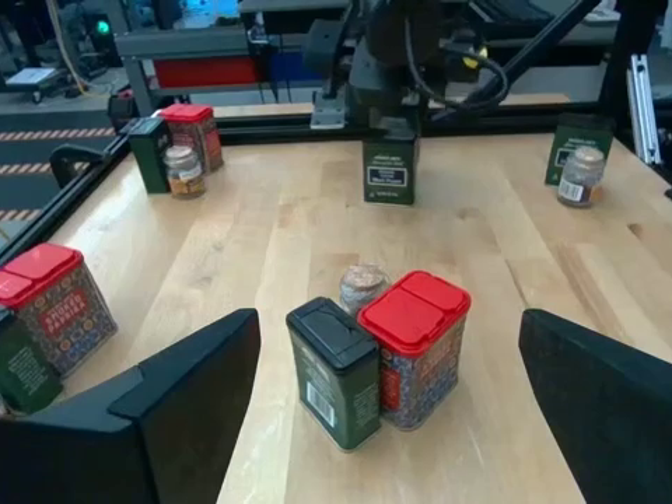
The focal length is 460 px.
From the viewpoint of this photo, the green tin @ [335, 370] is 9.6 inches away.
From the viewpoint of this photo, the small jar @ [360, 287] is 13.0 inches away.
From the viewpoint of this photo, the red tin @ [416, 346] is 9.9 inches away.
